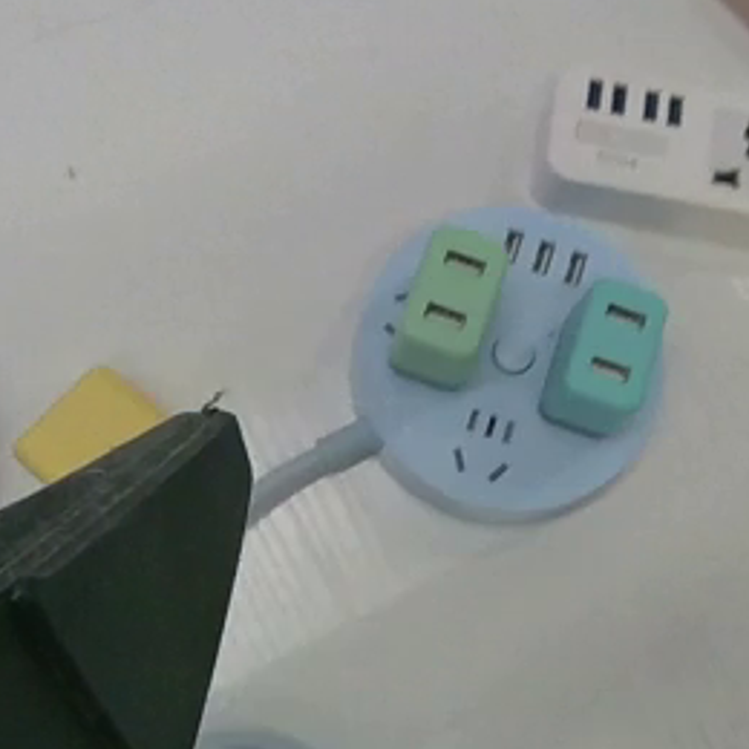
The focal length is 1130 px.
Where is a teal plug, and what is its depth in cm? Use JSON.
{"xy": [612, 341], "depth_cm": 34.3}
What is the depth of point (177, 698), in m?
0.122
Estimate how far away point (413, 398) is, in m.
0.373
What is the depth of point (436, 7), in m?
0.449
